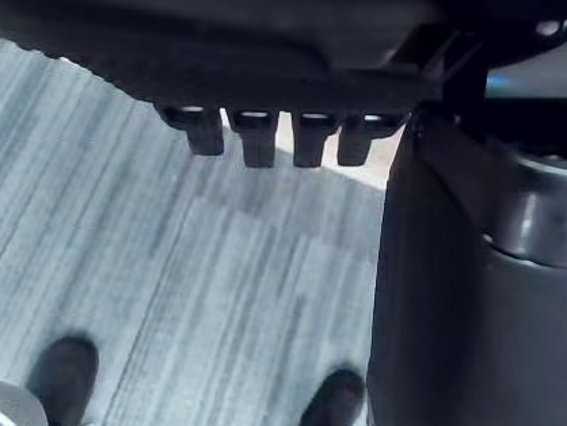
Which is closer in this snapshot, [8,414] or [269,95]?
[269,95]

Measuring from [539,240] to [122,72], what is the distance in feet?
0.235

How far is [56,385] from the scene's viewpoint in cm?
48.0

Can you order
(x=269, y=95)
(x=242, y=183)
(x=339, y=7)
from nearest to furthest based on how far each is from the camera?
(x=339, y=7) < (x=269, y=95) < (x=242, y=183)

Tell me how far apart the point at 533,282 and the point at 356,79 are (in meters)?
0.051

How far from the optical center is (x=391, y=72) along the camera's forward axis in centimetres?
7.2

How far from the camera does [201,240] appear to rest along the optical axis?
0.576 meters

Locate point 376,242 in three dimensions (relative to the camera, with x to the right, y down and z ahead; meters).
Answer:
(0.147, 0.046, 0.631)

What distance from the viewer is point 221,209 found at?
0.592 metres

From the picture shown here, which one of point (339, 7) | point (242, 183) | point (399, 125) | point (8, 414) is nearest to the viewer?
point (339, 7)

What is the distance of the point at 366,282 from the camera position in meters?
0.613

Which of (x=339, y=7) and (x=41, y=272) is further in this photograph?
(x=41, y=272)

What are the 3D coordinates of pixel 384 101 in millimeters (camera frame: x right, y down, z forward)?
(22, -25, 88)

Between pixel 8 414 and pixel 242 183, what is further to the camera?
pixel 242 183

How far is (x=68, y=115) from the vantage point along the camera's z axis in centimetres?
57.9

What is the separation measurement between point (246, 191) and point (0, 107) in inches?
13.02

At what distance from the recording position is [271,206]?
1.998 ft

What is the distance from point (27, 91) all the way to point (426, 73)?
638mm

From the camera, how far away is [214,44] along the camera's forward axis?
0.184 ft

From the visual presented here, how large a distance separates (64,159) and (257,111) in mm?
535

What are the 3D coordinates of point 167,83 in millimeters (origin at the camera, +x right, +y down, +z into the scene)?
(-23, -26, 83)

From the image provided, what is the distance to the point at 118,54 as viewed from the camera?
0.065 m

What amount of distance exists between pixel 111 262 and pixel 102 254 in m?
0.016
